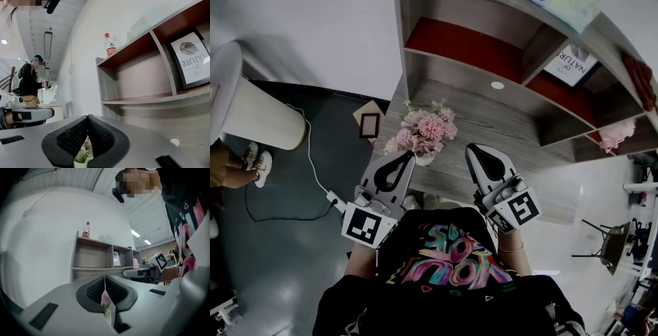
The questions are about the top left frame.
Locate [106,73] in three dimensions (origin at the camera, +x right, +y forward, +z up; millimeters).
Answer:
(13, 497, 75)

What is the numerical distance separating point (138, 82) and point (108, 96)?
7.67 inches

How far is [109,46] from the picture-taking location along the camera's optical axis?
1.589ft

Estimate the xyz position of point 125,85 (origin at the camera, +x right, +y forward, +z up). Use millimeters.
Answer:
(133, 480, -7)

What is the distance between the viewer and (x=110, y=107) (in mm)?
450

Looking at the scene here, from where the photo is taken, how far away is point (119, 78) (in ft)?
1.679

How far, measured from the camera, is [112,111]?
0.453 meters

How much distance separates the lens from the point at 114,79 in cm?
53.1

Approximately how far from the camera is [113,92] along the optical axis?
1.641 feet

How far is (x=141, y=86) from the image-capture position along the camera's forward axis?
0.406 metres

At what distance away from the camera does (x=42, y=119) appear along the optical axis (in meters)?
0.122

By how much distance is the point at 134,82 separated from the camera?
1.423 ft

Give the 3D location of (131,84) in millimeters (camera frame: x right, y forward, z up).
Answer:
(161, 452, -4)
